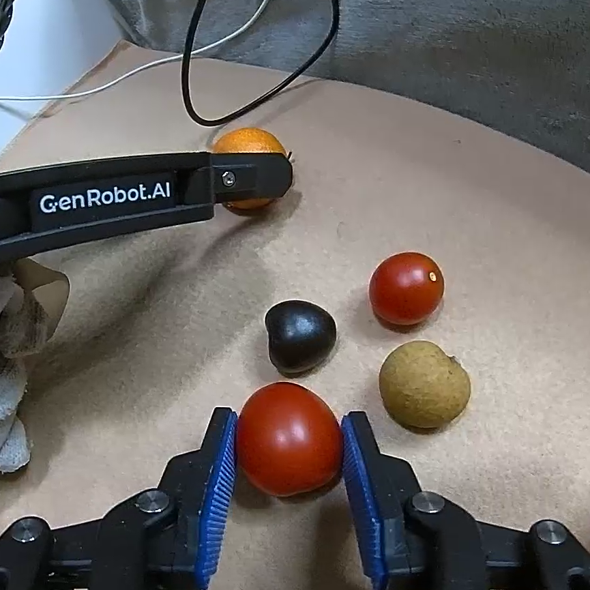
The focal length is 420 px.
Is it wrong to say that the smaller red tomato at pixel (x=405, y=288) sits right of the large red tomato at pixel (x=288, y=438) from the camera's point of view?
No
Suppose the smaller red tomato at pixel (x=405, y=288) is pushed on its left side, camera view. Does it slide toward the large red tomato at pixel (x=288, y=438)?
No
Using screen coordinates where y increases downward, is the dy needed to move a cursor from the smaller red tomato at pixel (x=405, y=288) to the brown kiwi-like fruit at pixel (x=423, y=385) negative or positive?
Positive
